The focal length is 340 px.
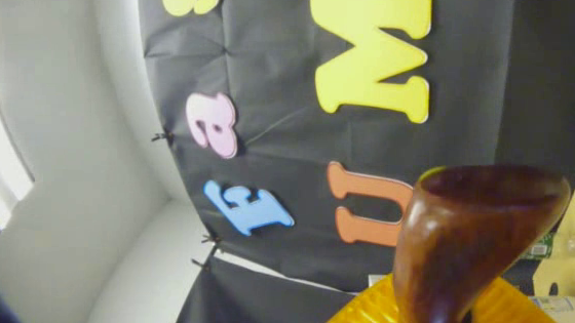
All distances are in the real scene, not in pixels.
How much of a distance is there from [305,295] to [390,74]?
96.9cm

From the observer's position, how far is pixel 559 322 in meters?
0.29

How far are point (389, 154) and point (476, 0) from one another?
1.502 feet

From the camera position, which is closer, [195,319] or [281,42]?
[281,42]

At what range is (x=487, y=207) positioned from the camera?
58mm

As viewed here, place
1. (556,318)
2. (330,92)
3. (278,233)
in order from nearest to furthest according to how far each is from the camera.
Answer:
(556,318) < (330,92) < (278,233)

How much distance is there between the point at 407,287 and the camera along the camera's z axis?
0.270ft

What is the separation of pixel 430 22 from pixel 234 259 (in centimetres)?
127.2

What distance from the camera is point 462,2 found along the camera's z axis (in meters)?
0.49

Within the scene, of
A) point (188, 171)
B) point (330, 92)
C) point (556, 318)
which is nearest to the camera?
point (556, 318)

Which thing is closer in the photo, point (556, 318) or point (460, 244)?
point (460, 244)

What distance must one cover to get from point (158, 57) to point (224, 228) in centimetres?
79.5

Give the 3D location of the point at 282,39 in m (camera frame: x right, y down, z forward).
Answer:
(-0.032, -0.347, 0.800)

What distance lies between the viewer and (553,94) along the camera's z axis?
0.46 m

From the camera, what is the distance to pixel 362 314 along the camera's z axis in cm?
10.3

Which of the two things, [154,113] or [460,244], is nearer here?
[460,244]

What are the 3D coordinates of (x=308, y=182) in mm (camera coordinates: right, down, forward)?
(61, 68, 974)

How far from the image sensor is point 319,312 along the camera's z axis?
1.16 m

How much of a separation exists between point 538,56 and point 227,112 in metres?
0.90

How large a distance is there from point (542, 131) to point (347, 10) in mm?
530

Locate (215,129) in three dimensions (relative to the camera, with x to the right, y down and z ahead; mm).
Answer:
(-262, -116, 1140)

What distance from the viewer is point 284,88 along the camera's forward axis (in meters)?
0.89

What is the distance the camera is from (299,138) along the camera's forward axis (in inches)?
36.76
